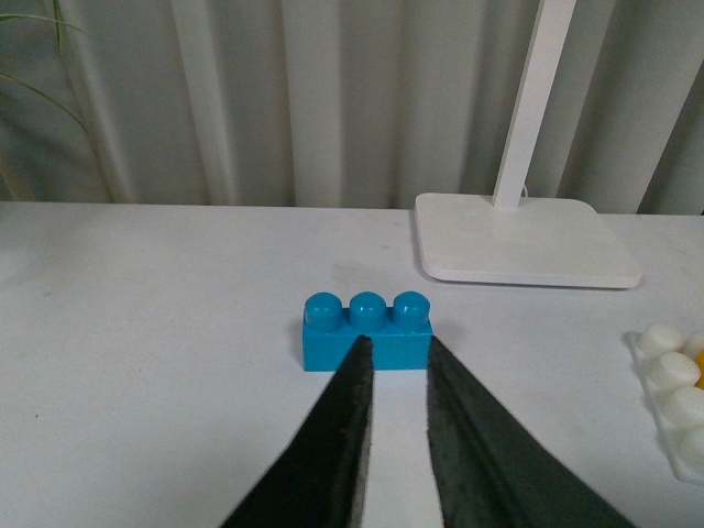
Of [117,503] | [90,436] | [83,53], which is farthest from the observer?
[83,53]

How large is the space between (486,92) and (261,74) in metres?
0.284

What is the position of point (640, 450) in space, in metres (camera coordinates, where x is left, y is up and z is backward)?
(-0.193, -0.120, -0.291)

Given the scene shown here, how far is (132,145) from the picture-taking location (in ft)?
1.875

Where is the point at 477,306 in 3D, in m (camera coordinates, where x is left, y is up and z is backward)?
(-0.118, -0.034, -0.409)

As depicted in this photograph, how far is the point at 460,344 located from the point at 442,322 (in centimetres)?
2.9

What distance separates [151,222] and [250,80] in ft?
0.701

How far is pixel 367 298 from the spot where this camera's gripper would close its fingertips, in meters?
0.216

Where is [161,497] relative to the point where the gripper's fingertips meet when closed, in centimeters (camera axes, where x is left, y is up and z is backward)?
(12.4, -11.7, -15.7)

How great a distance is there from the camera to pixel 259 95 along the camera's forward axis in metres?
0.563

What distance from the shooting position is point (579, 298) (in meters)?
0.423

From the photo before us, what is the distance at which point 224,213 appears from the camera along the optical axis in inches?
21.78

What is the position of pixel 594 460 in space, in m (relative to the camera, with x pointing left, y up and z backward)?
(-0.159, -0.124, -0.284)

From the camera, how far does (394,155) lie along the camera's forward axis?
61.9cm

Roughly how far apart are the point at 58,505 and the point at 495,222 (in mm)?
460

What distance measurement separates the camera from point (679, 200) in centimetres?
60.9

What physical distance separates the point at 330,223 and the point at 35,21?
415mm

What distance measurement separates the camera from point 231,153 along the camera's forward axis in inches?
22.25

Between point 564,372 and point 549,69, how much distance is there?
0.958 ft

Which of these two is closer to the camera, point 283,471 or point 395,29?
point 283,471

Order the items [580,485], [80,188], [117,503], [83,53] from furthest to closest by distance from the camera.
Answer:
[80,188] > [83,53] > [117,503] > [580,485]

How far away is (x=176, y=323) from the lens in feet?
1.255

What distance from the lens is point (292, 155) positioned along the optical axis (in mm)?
604

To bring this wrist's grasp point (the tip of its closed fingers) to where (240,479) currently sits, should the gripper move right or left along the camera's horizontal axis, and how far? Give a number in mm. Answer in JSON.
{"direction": "left", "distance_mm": 79}

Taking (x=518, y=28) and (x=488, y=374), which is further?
(x=518, y=28)

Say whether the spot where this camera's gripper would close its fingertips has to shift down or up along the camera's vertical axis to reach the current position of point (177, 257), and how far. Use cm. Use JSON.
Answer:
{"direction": "up", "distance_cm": 3.2}

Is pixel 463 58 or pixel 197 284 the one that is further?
pixel 463 58
